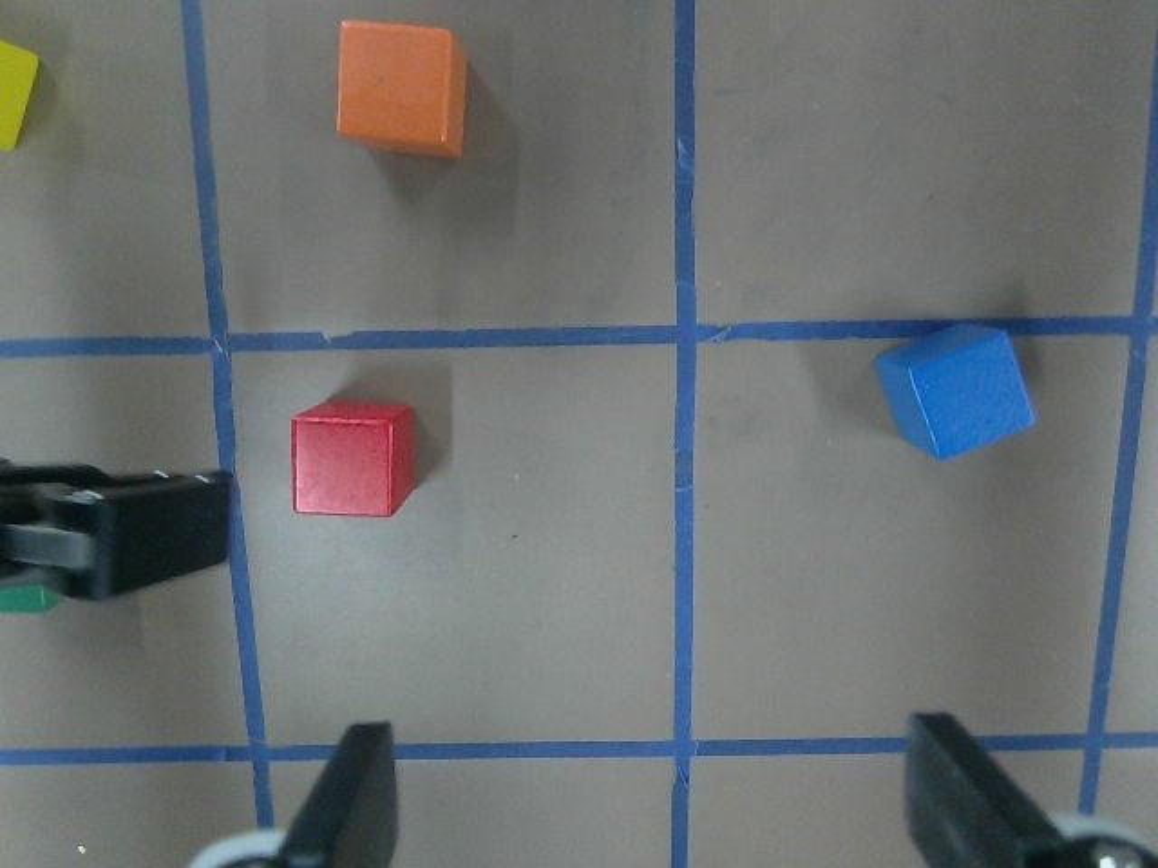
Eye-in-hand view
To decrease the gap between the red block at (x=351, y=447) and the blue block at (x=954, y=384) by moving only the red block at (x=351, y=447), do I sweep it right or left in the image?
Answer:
right
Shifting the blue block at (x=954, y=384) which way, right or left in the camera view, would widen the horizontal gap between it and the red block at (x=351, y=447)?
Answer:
right
